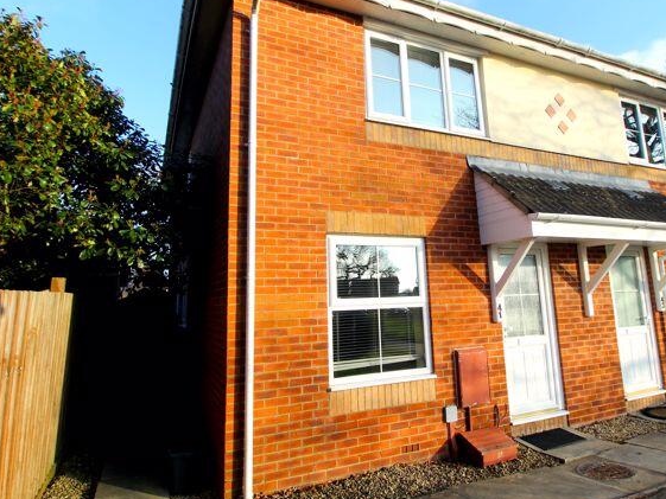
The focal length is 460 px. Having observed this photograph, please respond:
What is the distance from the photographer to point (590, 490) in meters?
4.59

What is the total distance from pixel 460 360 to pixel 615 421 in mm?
3039

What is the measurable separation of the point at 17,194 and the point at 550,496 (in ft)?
22.6

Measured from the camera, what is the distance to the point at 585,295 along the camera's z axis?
687 cm

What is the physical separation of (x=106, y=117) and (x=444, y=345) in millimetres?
6081

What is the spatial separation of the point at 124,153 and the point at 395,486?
5489 mm

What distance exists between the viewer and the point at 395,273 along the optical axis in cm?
563

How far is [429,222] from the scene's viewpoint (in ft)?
19.2

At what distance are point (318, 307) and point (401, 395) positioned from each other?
56.4 inches

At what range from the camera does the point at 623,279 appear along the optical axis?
24.8ft

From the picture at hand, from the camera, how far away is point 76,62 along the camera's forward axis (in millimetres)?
6827

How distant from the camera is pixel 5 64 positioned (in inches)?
237

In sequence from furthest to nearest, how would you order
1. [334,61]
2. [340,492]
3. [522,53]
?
[522,53]
[334,61]
[340,492]

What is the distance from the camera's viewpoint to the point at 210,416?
541cm

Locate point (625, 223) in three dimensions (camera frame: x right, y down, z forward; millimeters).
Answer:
(4039, -364, 6131)

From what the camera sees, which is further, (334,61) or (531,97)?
(531,97)

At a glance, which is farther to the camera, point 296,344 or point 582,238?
point 582,238

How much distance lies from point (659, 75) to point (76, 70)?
9.85m

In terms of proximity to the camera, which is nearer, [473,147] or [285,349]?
[285,349]

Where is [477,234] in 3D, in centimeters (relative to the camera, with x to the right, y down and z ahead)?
(198, -22, 615)

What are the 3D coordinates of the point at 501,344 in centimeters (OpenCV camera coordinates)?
(225, 126, 608)

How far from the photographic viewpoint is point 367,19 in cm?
603

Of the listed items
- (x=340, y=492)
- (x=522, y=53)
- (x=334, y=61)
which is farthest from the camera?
(x=522, y=53)
